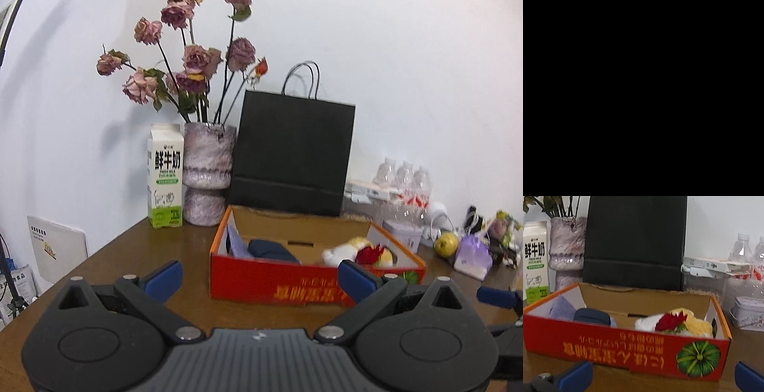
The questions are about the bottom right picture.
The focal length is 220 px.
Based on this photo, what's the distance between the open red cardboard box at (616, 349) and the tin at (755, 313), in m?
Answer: 0.336 meters
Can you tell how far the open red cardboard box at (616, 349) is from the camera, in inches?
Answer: 11.6 inches
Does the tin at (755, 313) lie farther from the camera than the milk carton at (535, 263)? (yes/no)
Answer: No
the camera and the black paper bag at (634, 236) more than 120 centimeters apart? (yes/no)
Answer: No
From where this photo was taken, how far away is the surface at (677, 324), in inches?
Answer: 12.5 inches
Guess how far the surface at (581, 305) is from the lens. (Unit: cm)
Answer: 52.1 centimeters
